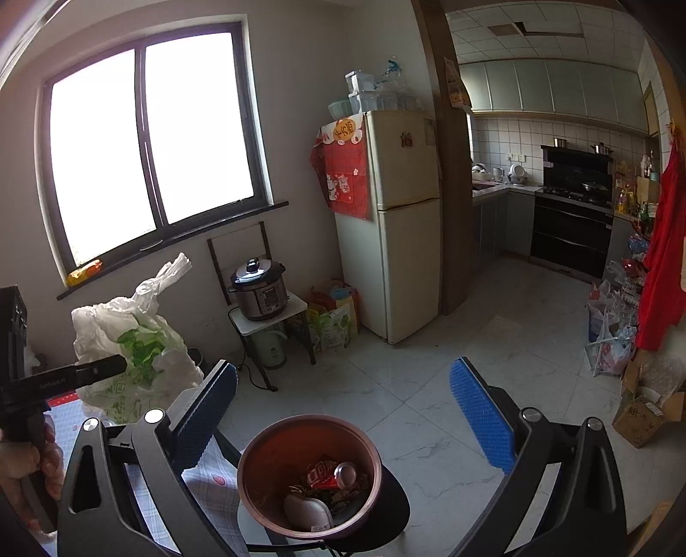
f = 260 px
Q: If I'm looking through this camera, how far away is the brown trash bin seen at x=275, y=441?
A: 1.5 ft
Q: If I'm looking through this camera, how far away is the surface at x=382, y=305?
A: 5.2 ft
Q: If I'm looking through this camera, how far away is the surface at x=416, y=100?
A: 3.9 ft
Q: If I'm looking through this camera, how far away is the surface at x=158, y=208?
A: 4.1 ft
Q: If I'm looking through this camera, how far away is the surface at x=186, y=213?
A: 4.5 ft
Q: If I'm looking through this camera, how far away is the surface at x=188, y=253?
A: 4.3 ft
